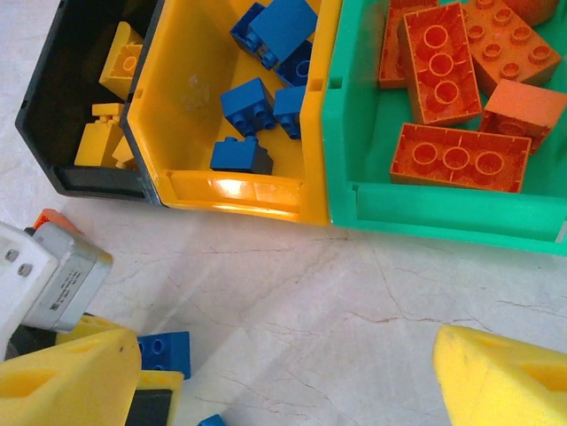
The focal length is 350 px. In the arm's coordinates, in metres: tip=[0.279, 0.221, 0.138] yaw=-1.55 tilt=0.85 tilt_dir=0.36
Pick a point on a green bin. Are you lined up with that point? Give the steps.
Green bin: at (425, 223)
Spot straight below the gripper: (361, 337)
Gap right in the image ≈ 0.042 m
Gap up in the image ≈ 0.054 m
Image right, in the arm's axes = (cos(yaw), sin(yaw)) = (cos(-1.55), sin(-1.55)) = (0.021, -1.000)
Image up, in the arm's axes = (-sin(yaw), cos(yaw)) = (1.000, 0.021)
Move = gap right · image right + gap up · image up = 0.042 · (0.021, -1.000) + 0.054 · (1.000, 0.021) = (0.055, -0.041) m
New position = tip + move = (0.279, 0.221) + (0.055, -0.041) = (0.334, 0.180) m
Length of the move = √(0.055² + (-0.041)²) = 0.069 m
Lined up (within 0.02 m)? 0.069 ≥ 0.02, so no
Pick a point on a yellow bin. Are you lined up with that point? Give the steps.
Yellow bin: at (235, 195)
Spot straight below the gripper: (361, 337)
Gap right in the image ≈ -0.062 m
Gap up in the image ≈ 0.083 m
Image right, in the arm's axes = (cos(yaw), sin(yaw)) = (cos(-1.55), sin(-1.55)) = (0.021, -1.000)
Image up, in the arm's axes = (-sin(yaw), cos(yaw)) = (1.000, 0.021)
Move = gap right · image right + gap up · image up = -0.062 · (0.021, -1.000) + 0.083 · (1.000, 0.021) = (0.082, 0.064) m
New position = tip + move = (0.279, 0.221) + (0.082, 0.064) = (0.361, 0.285) m
Length of the move = √(0.082² + 0.064²) = 0.104 m
Lined up (within 0.02 m)? 0.104 ≥ 0.02, so no
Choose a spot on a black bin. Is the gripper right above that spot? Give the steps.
Black bin: at (53, 97)
Spot straight below the gripper: (361, 337)
Gap right in the image ≈ -0.214 m
Gap up in the image ≈ 0.180 m
Image right, in the arm's axes = (cos(yaw), sin(yaw)) = (cos(-1.55), sin(-1.55)) = (0.021, -1.000)
Image up, in the arm's axes = (-sin(yaw), cos(yaw)) = (1.000, 0.021)
Move = gap right · image right + gap up · image up = -0.214 · (0.021, -1.000) + 0.180 · (1.000, 0.021) = (0.176, 0.218) m
New position = tip + move = (0.279, 0.221) + (0.176, 0.218) = (0.455, 0.439) m
Length of the move = √(0.176² + 0.218²) = 0.280 m
Lined up (within 0.02 m)? 0.280 ≥ 0.02, so no
